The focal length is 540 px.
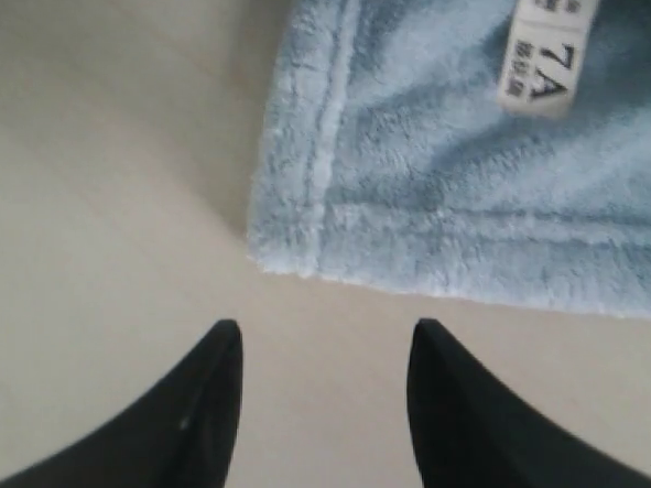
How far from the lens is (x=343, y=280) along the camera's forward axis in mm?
159

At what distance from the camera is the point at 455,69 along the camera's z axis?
0.516 ft

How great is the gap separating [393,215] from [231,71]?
0.07 meters

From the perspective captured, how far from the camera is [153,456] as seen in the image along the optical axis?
0.07m

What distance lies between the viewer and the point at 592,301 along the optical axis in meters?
0.15

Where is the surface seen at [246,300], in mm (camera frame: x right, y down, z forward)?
(-23, 17, 162)

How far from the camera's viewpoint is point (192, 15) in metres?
0.17

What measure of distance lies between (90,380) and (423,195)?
11.3 centimetres

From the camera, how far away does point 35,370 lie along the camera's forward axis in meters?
0.17

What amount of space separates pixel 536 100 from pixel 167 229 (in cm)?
11.5

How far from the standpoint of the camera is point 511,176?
0.15 meters

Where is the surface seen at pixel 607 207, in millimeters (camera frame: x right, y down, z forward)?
(79, -10, 152)

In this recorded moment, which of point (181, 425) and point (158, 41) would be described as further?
point (158, 41)

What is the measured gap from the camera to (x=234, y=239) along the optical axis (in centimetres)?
16.3

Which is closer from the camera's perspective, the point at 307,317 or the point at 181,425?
the point at 181,425

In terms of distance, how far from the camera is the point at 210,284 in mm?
164

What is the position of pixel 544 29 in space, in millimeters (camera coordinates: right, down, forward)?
(63, -62, 154)

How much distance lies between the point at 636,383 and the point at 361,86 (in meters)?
0.11

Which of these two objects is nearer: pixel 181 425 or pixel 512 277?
pixel 181 425

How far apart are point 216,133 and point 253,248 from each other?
3.7 cm

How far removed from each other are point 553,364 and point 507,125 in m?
0.07
